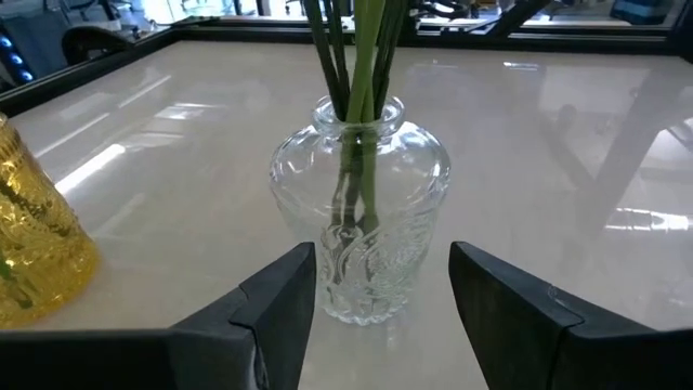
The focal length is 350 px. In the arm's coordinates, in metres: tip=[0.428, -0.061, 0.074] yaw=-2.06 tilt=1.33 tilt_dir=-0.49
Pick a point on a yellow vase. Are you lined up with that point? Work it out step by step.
Yellow vase: at (33, 249)
Where the gripper would land, going straight down: (375, 379)
Gap right in the picture ≈ -0.160 m
Gap up in the picture ≈ 0.043 m
Picture right, in the arm's axes = (cos(yaw), sin(yaw)) = (cos(-2.06), sin(-2.06)) = (-0.470, -0.883)
Picture up, in the arm's axes = (-sin(yaw), cos(yaw)) = (0.883, -0.470)
Move = gap right · picture right + gap up · picture up = -0.160 · (-0.470, -0.883) + 0.043 · (0.883, -0.470) = (0.113, 0.121) m
New position = tip + move = (0.428, -0.061) + (0.113, 0.121) = (0.541, 0.060) m
Length of the move = √(0.113² + 0.121²) = 0.166 m
Lined up (within 0.02 m)? 0.166 ≥ 0.02, so no
